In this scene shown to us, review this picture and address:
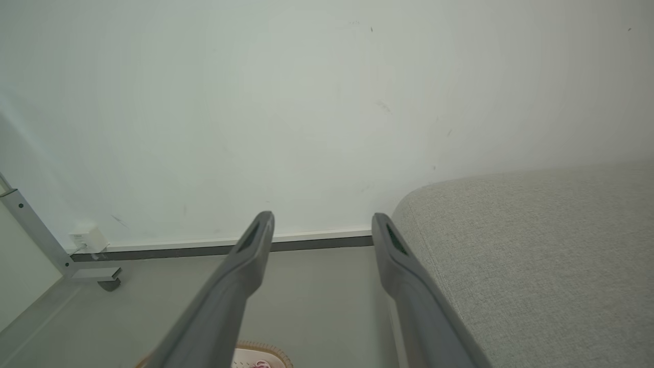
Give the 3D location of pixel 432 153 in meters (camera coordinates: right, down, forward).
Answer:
(0.280, -0.135, 0.650)

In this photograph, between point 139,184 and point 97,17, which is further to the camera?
point 139,184

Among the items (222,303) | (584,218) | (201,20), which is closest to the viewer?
(222,303)

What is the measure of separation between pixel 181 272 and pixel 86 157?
45.7cm

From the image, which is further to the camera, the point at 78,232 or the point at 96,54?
the point at 78,232

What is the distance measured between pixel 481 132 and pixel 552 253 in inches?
18.26

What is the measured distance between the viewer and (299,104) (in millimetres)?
609

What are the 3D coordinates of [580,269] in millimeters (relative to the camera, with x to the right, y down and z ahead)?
(240, 62, 221)

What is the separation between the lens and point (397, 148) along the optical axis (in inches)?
25.53

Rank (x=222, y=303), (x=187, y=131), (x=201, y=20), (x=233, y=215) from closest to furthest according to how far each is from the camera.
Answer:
1. (x=222, y=303)
2. (x=201, y=20)
3. (x=187, y=131)
4. (x=233, y=215)

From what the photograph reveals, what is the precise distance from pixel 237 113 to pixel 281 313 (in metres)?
0.533

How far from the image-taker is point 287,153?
0.676 metres

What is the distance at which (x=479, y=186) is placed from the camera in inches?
15.03

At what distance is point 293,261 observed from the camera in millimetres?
813

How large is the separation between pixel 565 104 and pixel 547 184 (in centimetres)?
39.5

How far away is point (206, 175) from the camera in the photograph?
727 mm

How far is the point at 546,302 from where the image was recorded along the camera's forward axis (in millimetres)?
209

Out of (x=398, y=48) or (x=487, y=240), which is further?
(x=398, y=48)

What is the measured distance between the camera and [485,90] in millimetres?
562

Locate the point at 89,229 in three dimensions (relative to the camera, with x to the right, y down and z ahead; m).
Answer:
(-0.828, 0.090, 0.834)

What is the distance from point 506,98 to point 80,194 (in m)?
1.286

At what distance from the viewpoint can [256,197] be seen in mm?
756

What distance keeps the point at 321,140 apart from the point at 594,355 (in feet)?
1.963
